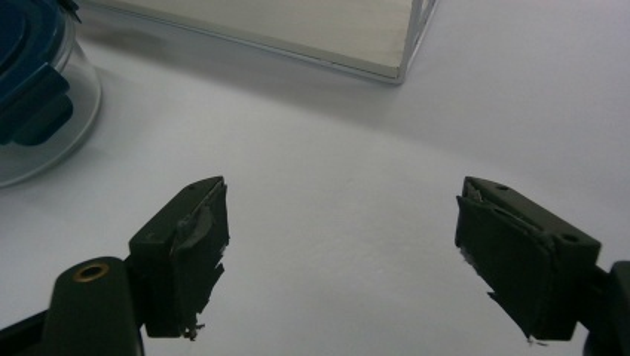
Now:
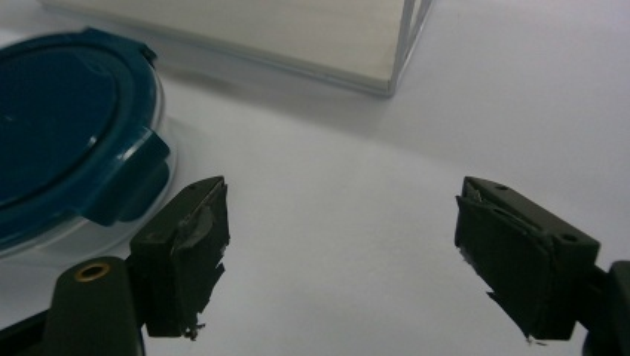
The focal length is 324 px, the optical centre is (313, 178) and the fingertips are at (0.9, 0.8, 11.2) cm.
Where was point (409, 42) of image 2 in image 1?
[419, 27]
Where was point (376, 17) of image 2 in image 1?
[385, 1]
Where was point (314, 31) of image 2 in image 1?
[318, 16]
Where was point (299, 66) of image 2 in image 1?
[302, 52]
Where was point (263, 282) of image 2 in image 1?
[262, 279]
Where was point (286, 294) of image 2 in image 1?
[286, 292]
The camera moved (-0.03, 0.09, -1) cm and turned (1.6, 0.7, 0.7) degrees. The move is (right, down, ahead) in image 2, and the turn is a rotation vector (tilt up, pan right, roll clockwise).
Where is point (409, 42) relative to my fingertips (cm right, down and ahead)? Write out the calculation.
Same point in image 1: (419, 27)
Lens distortion: small
Corrected for the turn = (419, 27) rotated by (-1.6, -0.7, -0.7) degrees = (412, 37)
Disparity in y = 37 - 42 = -5 px, too small to triangulate
Depth ≈ 24.8 cm
Right of the camera ≈ 7.4 cm
Down from the camera ≈ -10.6 cm
Offset = (right, down, depth) - fingertips = (7.4, -10.6, 24.8) - (0.9, 0.8, 11.2) = (6.5, -11.4, 13.6) cm
Would closing now pinch that exact spot? no
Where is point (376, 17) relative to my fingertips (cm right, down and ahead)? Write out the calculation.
Same point in image 1: (385, 1)
Lens distortion: small
Corrected for the turn = (385, 1) rotated by (-1.6, -0.7, -0.7) degrees = (378, 12)
Disparity in y = 12 - 17 = -5 px, too small to triangulate
Depth ≈ 27.2 cm
Right of the camera ≈ 5.3 cm
Down from the camera ≈ -13.7 cm
Offset = (right, down, depth) - fingertips = (5.3, -13.7, 27.2) - (0.9, 0.8, 11.2) = (4.4, -14.5, 16.0) cm
Would closing now pinch that exact spot? no
